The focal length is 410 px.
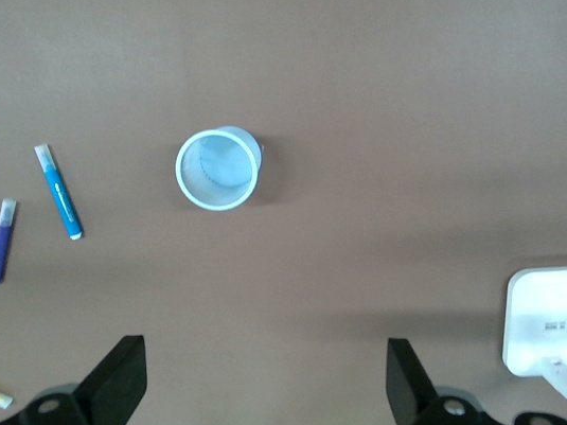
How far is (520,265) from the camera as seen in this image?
0.571m

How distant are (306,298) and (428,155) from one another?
0.862ft

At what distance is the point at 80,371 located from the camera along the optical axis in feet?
2.124

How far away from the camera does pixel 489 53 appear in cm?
49.6

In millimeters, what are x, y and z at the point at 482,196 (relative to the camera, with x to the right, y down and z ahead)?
(271, -22, 546)

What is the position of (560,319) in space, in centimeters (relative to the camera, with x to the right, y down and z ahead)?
(39.4, 15.3, 57.0)

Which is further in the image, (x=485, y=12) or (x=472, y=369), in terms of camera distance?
(x=472, y=369)

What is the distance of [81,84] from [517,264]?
2.103ft

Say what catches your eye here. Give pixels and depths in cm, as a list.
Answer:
- blue cup [183,170]: 46.8 cm

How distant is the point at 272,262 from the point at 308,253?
0.172 feet

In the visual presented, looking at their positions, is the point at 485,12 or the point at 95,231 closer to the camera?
the point at 485,12

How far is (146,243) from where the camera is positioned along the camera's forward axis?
1.919 feet

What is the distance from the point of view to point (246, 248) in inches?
22.87

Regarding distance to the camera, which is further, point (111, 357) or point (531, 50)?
point (531, 50)

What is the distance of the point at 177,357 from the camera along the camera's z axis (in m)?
0.634

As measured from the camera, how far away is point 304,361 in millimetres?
627

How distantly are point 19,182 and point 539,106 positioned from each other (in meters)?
0.702

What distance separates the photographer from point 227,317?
2.006 ft
